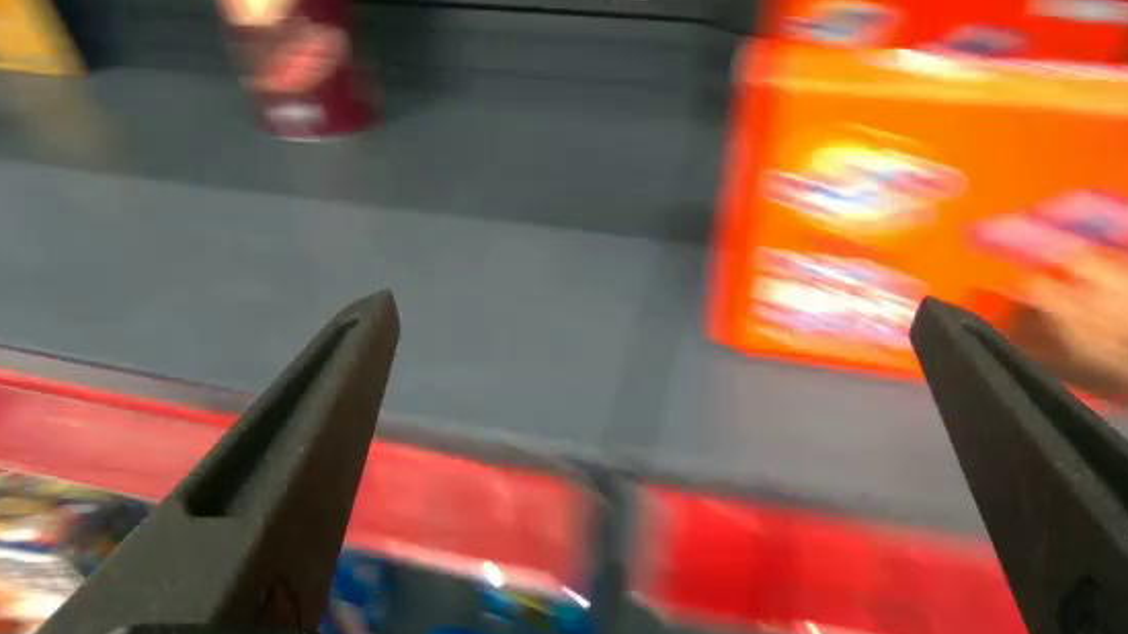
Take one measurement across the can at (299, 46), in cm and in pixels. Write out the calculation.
Real size ≈ 6.0 cm
Edge pixels: (240, 58), (351, 36)
Size in pixels = sqrt((351 - 240)^2 + (58 - 36)^2) = 113 px
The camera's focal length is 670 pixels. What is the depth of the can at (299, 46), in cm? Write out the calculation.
Depth = focal length * real size / size in pixels = 670 * 6.0 / 113 = 35.6 cm
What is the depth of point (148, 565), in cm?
6.7
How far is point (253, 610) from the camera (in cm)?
6.9
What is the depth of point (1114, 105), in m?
0.169
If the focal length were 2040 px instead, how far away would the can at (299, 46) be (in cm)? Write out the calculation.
Depth = focal length * real size / size in pixels = 2040 * 6.0 / 113 = 108.3 cm
